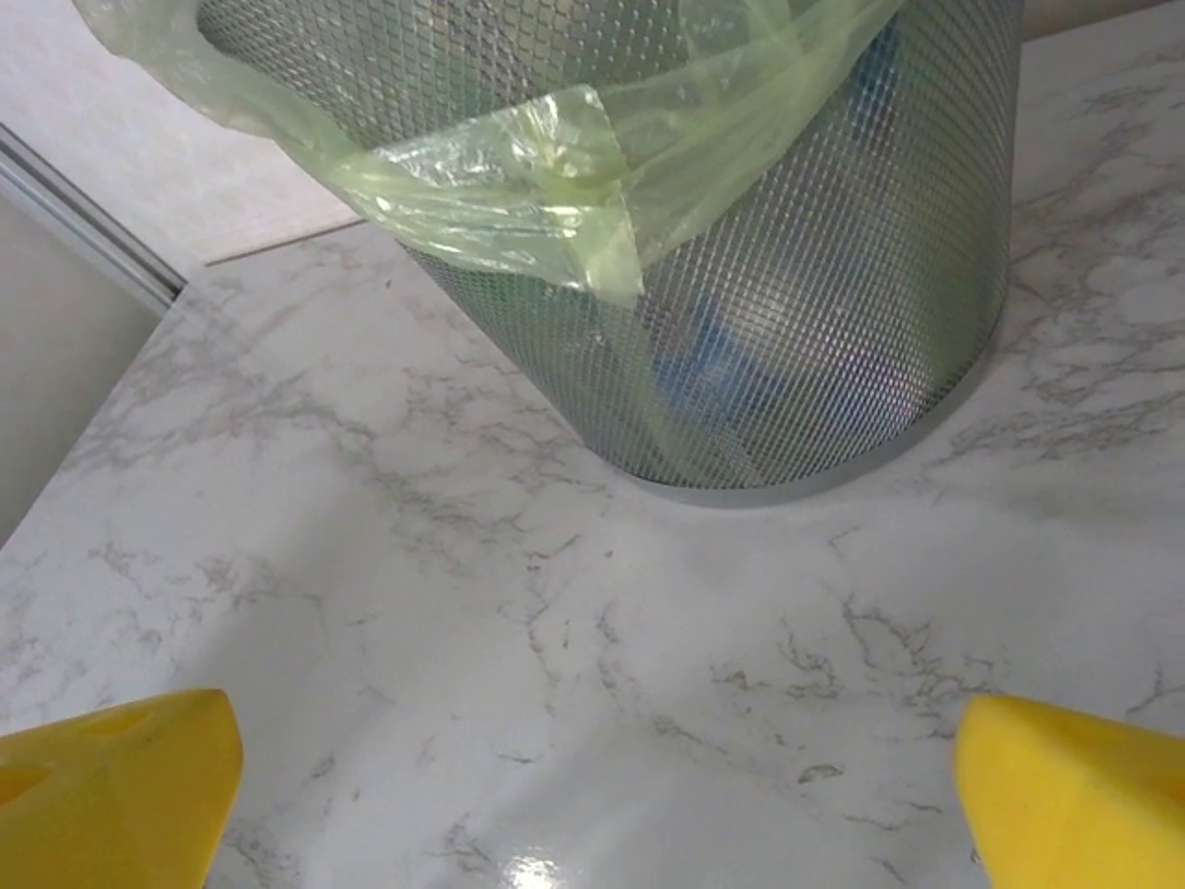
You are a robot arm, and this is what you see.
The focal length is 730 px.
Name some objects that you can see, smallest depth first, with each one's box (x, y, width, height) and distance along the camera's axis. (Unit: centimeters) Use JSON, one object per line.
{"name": "green plastic bag", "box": [74, 0, 830, 306], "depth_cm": 16.2}
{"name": "metal mesh trash can", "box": [198, 0, 824, 495], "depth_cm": 21.7}

